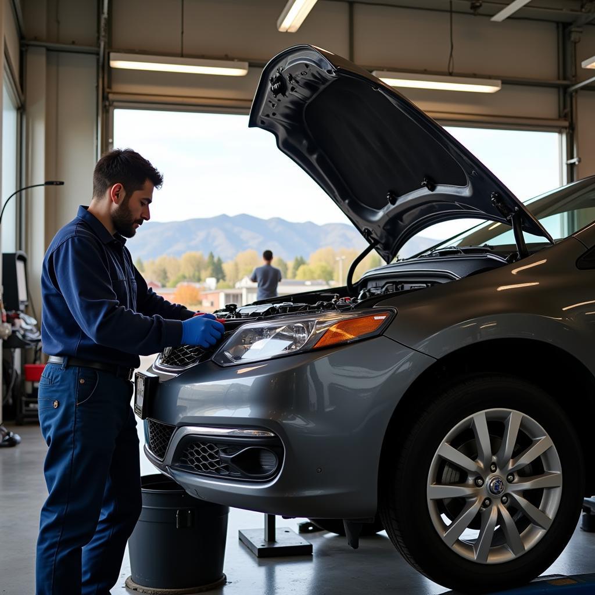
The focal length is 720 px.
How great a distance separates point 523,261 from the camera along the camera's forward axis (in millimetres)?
2059

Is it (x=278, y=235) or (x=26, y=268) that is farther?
(x=278, y=235)

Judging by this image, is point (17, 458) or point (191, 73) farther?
point (191, 73)

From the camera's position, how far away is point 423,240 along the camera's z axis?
3.49 metres

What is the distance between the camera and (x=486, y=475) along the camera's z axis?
194 cm

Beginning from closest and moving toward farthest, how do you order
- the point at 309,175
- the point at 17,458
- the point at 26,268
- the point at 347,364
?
the point at 347,364 < the point at 309,175 < the point at 17,458 < the point at 26,268

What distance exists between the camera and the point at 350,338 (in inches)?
73.2

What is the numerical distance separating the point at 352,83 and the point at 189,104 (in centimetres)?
699

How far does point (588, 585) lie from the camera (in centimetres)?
195

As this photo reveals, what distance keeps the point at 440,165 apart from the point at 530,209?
689mm

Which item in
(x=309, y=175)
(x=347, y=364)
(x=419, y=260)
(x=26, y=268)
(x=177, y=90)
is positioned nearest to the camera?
(x=347, y=364)

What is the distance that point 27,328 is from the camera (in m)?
6.41

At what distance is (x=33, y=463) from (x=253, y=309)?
274 cm

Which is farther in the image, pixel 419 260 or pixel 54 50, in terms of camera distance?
pixel 54 50

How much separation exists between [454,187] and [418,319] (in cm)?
77

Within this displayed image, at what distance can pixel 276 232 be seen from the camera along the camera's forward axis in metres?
9.68

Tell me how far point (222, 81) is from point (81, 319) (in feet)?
25.2

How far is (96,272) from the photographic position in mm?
1916

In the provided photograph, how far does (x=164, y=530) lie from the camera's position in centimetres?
230

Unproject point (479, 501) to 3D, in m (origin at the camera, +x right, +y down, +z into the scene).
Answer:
(0.49, 0.55, 1.93)

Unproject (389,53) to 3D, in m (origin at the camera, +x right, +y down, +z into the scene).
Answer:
(1.20, -3.21, 9.41)

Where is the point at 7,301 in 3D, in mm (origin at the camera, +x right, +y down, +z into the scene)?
(-2814, 37, 6934)

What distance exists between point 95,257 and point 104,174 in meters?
0.29
